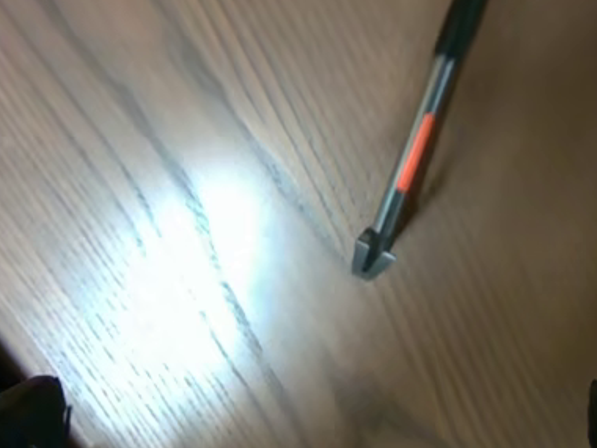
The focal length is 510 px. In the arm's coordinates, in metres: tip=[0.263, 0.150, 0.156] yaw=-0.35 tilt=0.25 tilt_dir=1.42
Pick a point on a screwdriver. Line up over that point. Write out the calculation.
Screwdriver: pixel (374, 258)
Going straight down, the gripper lands at: (353, 215)
Offset right in the image ≈ 0.011 m
Offset up in the image ≈ -0.017 m
Image right, in the arm's axes = (cos(yaw), sin(yaw)) = (cos(-0.35), sin(-0.35)) = (0.939, -0.343)
Image up, in the arm's axes = (-sin(yaw), cos(yaw)) = (0.343, 0.939)
Move = offset right × image right + offset up × image up = 0.011 × (0.939, -0.343) + (-0.017) × (0.343, 0.939) = (0.004, -0.020) m
Goal = tip + move = (0.263, 0.150) + (0.004, -0.020) = (0.267, 0.130) m
Length of the move = √(0.004² + (-0.020)²) = 0.02040 m
Lined up before the move (within 0.02 m)? 0.02040 ≥ 0.02, so no
